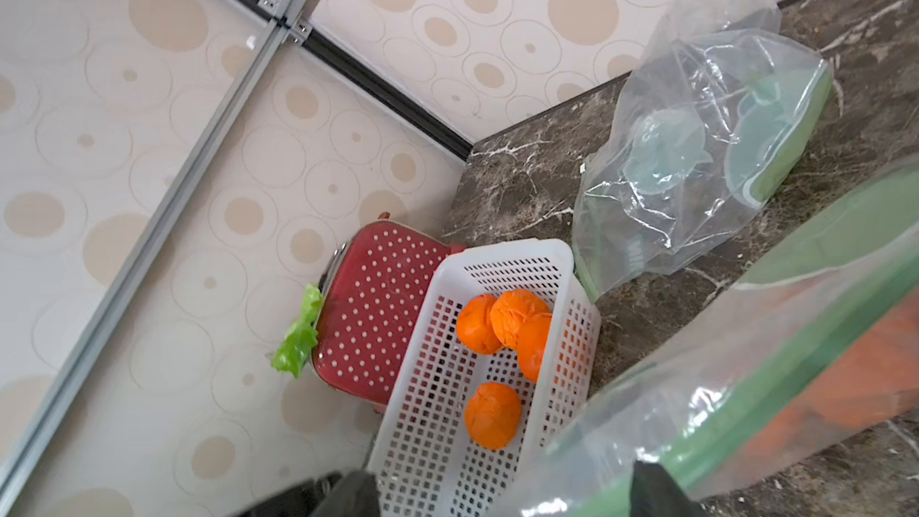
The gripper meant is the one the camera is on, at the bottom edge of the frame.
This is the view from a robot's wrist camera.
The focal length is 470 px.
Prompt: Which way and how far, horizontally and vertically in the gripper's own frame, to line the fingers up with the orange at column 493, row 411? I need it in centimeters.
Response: left: 1.4, down: 31.1

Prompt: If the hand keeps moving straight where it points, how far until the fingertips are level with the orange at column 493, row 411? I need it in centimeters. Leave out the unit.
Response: 31.0

